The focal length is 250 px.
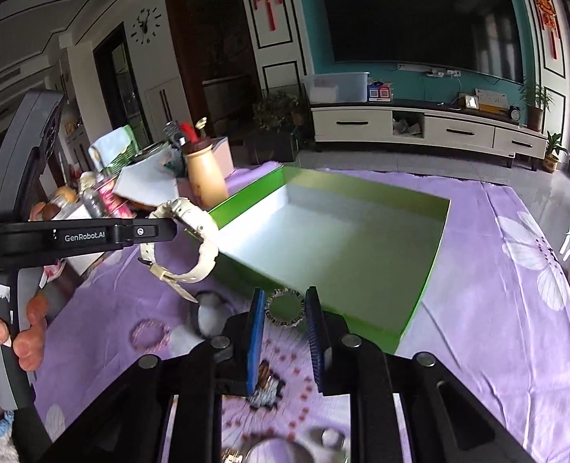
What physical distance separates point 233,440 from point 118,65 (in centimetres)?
436.6

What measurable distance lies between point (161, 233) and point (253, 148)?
1.78 m

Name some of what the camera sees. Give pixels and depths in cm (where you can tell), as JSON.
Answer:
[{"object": "black watch", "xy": [206, 314], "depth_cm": 27.3}, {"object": "pink bracelet", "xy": [150, 332]}, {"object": "small silver beaded ring bracelet", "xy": [284, 307]}, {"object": "cream watch", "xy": [195, 236]}]

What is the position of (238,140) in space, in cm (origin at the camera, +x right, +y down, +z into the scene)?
(-54.2, -106.8, 270.5)

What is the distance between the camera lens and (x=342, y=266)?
0.30 meters

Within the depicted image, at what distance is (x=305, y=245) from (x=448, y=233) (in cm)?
22.0

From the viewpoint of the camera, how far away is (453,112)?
1289 mm

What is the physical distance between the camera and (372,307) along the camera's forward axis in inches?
9.52

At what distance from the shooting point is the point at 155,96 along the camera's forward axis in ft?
7.73

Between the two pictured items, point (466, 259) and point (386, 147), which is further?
point (386, 147)

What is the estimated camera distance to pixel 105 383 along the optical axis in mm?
195

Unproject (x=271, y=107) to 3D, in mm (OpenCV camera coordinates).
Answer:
(-116, -1019, 1837)

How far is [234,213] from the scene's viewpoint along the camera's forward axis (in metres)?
0.36

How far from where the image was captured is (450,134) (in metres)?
1.39

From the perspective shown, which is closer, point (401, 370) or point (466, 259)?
point (401, 370)

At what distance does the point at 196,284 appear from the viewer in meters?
0.32

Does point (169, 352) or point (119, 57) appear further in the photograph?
point (119, 57)

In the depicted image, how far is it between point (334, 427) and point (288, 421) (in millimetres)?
39
